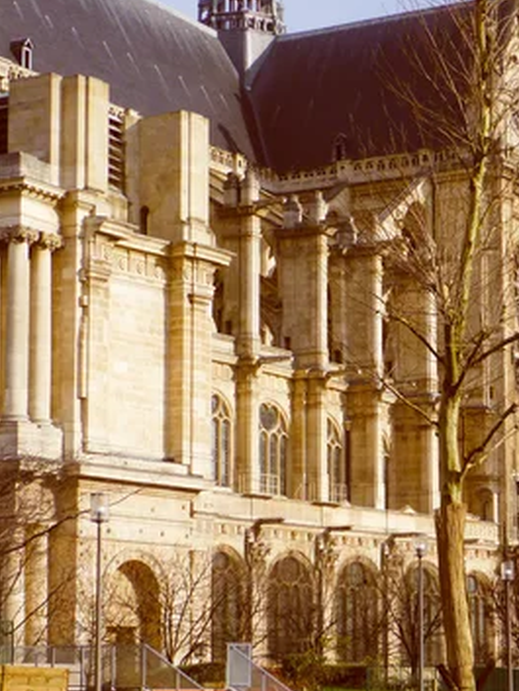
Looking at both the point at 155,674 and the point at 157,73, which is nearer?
the point at 155,674

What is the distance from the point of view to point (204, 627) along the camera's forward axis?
54920mm

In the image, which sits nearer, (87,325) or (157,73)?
(87,325)

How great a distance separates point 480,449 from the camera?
28.8 metres

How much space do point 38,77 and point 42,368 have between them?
9278 mm

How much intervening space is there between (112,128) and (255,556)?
569 inches

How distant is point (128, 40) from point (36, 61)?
9.29 metres

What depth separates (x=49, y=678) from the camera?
132 feet

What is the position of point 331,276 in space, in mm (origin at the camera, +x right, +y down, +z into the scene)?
(2818, -2666, 74665)

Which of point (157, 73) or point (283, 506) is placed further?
point (157, 73)

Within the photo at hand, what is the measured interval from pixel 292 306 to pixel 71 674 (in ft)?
81.4

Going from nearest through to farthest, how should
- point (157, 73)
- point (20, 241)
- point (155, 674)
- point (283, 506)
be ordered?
1. point (155, 674)
2. point (20, 241)
3. point (283, 506)
4. point (157, 73)

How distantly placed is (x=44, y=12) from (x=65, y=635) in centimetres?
2689

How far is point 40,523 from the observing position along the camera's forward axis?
5103cm

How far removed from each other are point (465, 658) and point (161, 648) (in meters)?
28.3

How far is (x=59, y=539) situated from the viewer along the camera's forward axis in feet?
174

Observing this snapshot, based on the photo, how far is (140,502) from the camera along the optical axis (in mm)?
55596

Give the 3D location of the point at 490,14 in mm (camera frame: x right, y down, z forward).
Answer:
(3529, -5055, 29298)

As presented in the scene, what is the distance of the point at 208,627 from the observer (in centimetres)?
5658

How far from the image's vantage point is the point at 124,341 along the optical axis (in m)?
57.5

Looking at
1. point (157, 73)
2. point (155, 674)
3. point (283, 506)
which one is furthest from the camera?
point (157, 73)

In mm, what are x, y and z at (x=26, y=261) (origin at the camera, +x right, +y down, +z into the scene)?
(-6545, -2365, 54005)

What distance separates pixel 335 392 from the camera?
231 ft
